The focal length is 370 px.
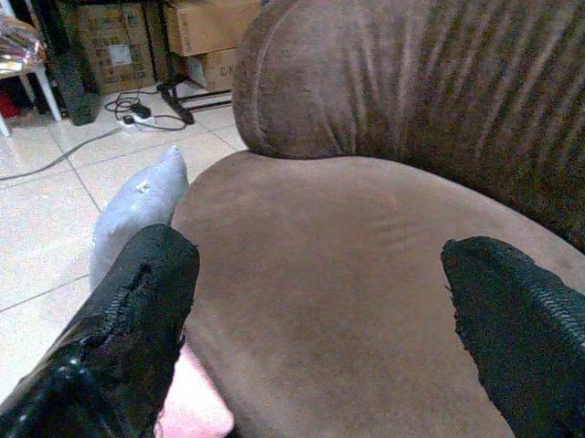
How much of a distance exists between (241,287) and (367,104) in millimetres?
416

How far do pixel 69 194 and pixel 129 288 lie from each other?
4.318 ft

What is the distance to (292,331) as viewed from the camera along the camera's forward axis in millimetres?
368

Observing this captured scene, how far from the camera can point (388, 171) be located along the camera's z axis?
25.67 inches

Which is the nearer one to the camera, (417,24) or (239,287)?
(239,287)

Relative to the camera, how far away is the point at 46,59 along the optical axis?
1.447m

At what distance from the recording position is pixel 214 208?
1.742 ft

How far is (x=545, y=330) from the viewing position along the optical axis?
0.066 m

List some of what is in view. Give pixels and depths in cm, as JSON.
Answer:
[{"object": "sofa seat", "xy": [339, 274], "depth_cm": 41.8}]

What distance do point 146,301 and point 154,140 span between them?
1574mm

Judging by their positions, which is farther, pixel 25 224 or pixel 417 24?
pixel 25 224

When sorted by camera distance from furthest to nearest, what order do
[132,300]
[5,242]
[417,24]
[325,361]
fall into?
[5,242] > [417,24] > [325,361] > [132,300]

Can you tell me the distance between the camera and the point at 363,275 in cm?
41.8

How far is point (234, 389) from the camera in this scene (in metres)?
0.349

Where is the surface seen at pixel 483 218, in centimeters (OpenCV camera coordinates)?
(28.7, 0.5, 54.8)

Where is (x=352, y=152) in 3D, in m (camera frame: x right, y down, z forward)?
(0.115, -0.119, 0.703)

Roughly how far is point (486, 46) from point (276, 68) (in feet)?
1.078

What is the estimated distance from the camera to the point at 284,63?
0.593 m
